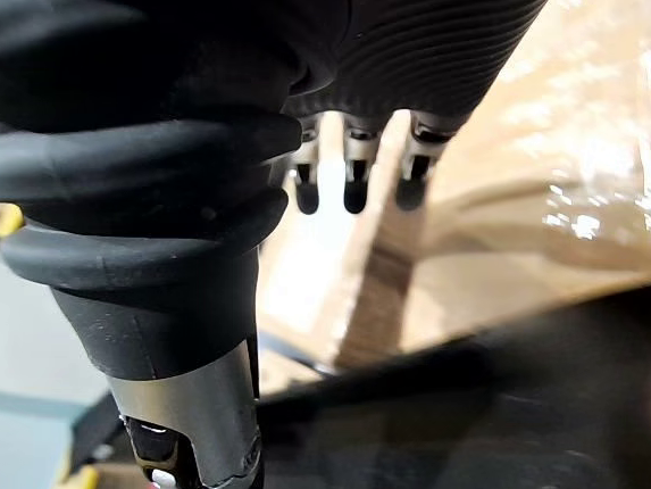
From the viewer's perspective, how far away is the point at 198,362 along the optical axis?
67mm

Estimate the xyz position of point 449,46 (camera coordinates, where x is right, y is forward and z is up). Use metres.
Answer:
(0.025, 0.071, 0.039)

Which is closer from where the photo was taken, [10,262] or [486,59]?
[10,262]

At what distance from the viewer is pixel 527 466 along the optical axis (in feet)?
0.367

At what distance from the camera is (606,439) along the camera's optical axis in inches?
3.98

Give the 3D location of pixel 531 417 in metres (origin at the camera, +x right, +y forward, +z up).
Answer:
(0.071, 0.119, -0.060)

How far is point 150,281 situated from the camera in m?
0.053

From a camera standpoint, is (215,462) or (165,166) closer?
(165,166)

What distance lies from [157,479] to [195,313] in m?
0.050

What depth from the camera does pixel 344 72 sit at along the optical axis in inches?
3.07

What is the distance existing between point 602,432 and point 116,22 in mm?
147

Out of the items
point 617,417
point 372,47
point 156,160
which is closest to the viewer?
point 156,160

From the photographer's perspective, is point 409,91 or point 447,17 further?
point 409,91

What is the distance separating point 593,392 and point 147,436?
0.129 meters

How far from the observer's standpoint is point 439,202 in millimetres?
207

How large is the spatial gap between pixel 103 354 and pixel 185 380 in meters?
0.016

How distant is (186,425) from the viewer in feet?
0.242

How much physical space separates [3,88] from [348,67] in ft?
0.197

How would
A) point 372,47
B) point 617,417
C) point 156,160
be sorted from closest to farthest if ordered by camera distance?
point 156,160
point 372,47
point 617,417

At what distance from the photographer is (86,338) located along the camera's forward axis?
0.063 meters

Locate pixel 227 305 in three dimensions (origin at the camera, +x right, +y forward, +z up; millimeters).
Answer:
(-18, 64, -12)

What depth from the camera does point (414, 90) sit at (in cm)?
8.8
